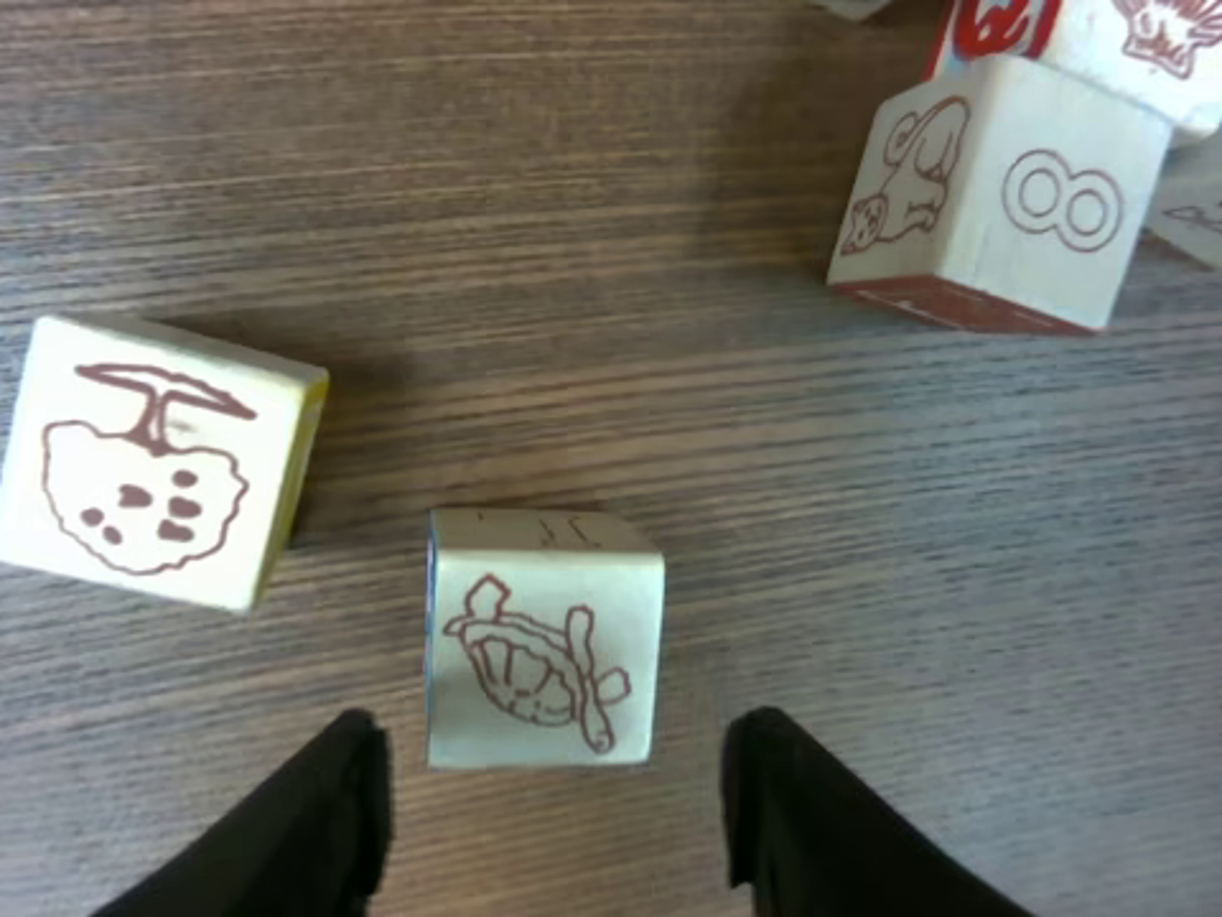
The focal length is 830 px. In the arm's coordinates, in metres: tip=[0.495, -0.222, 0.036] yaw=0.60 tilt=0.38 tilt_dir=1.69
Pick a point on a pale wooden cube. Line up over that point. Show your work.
Pale wooden cube: pixel (543, 576)
Spot straight below the gripper: (541, 699)
Offset right in the picture ≈ 0.000 m
Offset up in the picture ≈ 0.016 m
Picture right, in the arm's axes = (cos(yaw), sin(yaw)) = (cos(0.60), sin(0.60)) = (0.825, 0.565)
Picture up, in the arm's axes = (-sin(yaw), cos(yaw)) = (-0.565, 0.825)
Move = offset right * picture right + offset up * picture up = 0.000 * (0.825, 0.565) + 0.016 * (-0.565, 0.825) = (-0.009, 0.013) m
Goal = tip + move = (0.495, -0.222) + (-0.009, 0.013) = (0.486, -0.209) m
Distance to move = sqrt((-0.009)^2 + 0.013^2) = 0.016 m
Lined up to begin with (within 0.02 m)? 0.016 < 0.02, so yes
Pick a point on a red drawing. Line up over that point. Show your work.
Red drawing: pixel (146, 495)
Spot straight below the gripper: (541, 699)
Offset right in the picture ≈ -0.048 m
Offset up in the picture ≈ 0.028 m
Picture right, in the arm's axes = (cos(yaw), sin(yaw)) = (cos(0.60), sin(0.60)) = (0.825, 0.565)
Picture up, in the arm's axes = (-sin(yaw), cos(yaw)) = (-0.565, 0.825)
Move = offset right * picture right + offset up * picture up = -0.048 * (0.825, 0.565) + 0.028 * (-0.565, 0.825) = (-0.055, -0.004) m
Goal = tip + move = (0.495, -0.222) + (-0.055, -0.004) = (0.440, -0.226) m
Distance to move = sqrt((-0.055)^2 + (-0.004)^2) = 0.055 m
Lined up to begin with (within 0.02 m)? 0.055 >= 0.02, so no
